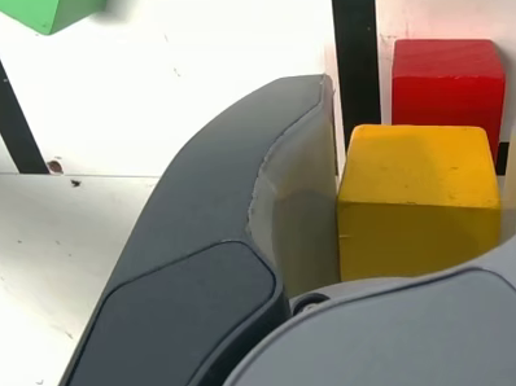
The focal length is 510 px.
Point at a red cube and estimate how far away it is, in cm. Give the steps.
Location: (447, 80)
Opposite edges: (392, 93), (503, 101)
Apparent size = sqrt((503 - 392)^2 + (101 - 93)^2) = 111 px
True size ≈ 3.9 cm
Depth = focal length * true size / apparent size = 510 * 3.9 / 111 = 17.9 cm
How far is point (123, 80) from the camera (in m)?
0.24
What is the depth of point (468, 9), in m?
0.20
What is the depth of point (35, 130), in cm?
26.9
